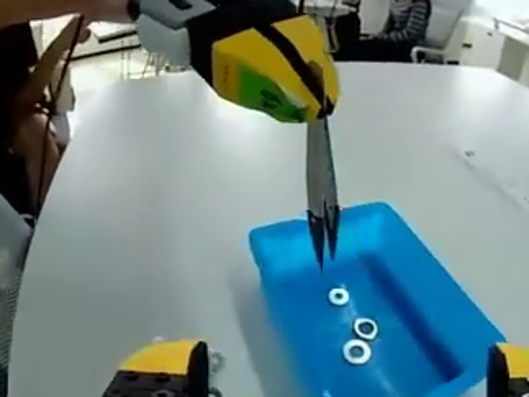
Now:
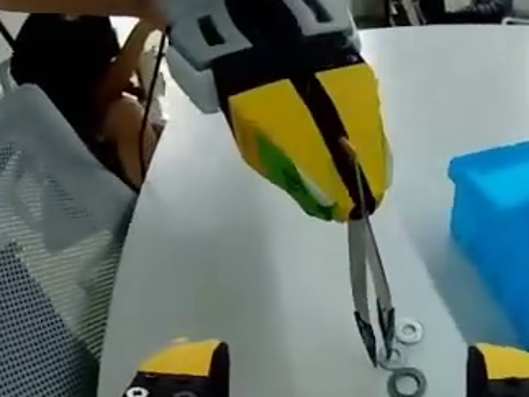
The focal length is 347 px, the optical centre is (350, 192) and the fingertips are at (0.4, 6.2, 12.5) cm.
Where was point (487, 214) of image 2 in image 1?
[279, 278]
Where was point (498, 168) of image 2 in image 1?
[298, 235]
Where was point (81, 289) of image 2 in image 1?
out of view
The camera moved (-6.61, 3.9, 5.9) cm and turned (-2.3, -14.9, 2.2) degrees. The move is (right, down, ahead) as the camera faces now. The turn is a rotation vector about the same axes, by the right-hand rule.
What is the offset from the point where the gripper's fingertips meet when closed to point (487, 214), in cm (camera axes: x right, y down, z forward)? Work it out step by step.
Match in image 1: (279, 278)
Lens distortion: too large to triangulate
Estimated depth ≈ 17.6 cm
Right of the camera ≈ 7.4 cm
Down from the camera ≈ 1.2 cm
From the fingertips = (right, down, depth) - fingertips = (7.4, 1.2, 17.6) - (0.4, 6.2, 12.5) = (7.0, -5.0, 5.1) cm
Would the fingertips close on that exact spot? no
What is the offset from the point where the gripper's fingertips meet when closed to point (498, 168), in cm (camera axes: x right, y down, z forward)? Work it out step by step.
Match in image 1: (298, 235)
Lens distortion: too large to triangulate
Estimated depth ≈ 21.4 cm
Right of the camera ≈ 9.8 cm
Down from the camera ≈ -1.6 cm
From the fingertips = (right, down, depth) - fingertips = (9.8, -1.6, 21.4) - (0.4, 6.2, 12.5) = (9.4, -7.8, 8.9) cm
Would the fingertips close on that exact spot? no
